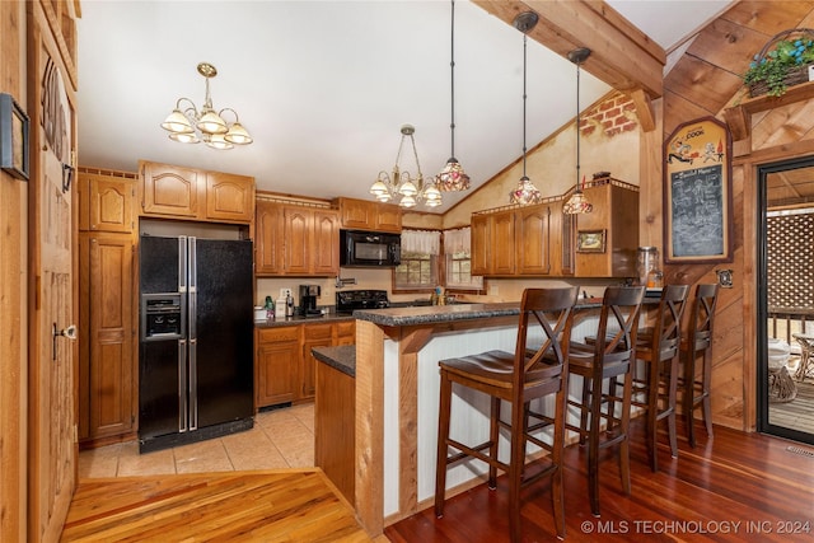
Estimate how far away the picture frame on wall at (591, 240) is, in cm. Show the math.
Edge pixels: (576, 241), (606, 241)
Physical size ~ 28.4 cm
Apparent size = 606 - 576 = 30 px
Focal length ~ 360 px
Distance = focal length * physical size / apparent size = 360 * 28.4 / 30 = 340.8 cm
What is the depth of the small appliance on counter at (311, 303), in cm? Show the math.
Edge pixels: (309, 284), (309, 316)
Physical size ~ 36.7 cm
Apparent size = 316 - 284 = 32 px
Distance = focal length * physical size / apparent size = 360 * 36.7 / 32 = 412.9 cm
